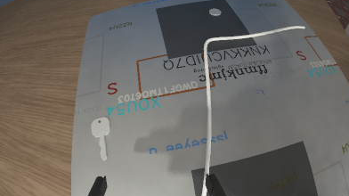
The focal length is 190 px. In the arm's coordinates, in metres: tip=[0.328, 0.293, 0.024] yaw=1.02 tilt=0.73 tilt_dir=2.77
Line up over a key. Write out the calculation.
Key: at (101, 133)
Going straight down, the gripper lands at: (163, 186)
Gap right in the image ≈ -0.074 m
Gap up in the image ≈ 0.065 m
Image right, in the arm's axes = (cos(yaw), sin(yaw)) = (cos(1.02), sin(1.02)) = (0.523, 0.852)
Image up, in the arm's axes = (-sin(yaw), cos(yaw)) = (-0.852, 0.523)
Move = gap right × image right + gap up × image up = -0.074 × (0.523, 0.852) + 0.065 × (-0.852, 0.523) = (-0.094, -0.029) m
Target = tip + move = (0.328, 0.293) + (-0.094, -0.029) = (0.234, 0.264) m
Distance to move = √((-0.094)² + (-0.029)²) = 0.098 m
Lined up before moving (within 0.02 m)? 0.098 ≥ 0.02, so no
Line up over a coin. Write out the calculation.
Coin: at (214, 11)
Going straight down, the gripper lands at: (163, 186)
Gap right in the image ≈ 0.109 m
Gap up in the image ≈ 0.278 m
Image right, in the arm's axes = (cos(yaw), sin(yaw)) = (cos(1.02), sin(1.02)) = (0.523, 0.852)
Image up, in the arm's axes = (-sin(yaw), cos(yaw)) = (-0.852, 0.523)
Move = gap right × image right + gap up × image up = 0.109 × (0.523, 0.852) + 0.278 × (-0.852, 0.523) = (-0.180, 0.238) m
Target = tip + move = (0.328, 0.293) + (-0.180, 0.238) = (0.148, 0.531) m
Distance to move = √((-0.180)² + 0.238²) = 0.298 m
Lined up before moving (within 0.02 m)? 0.298 ≥ 0.02, so no
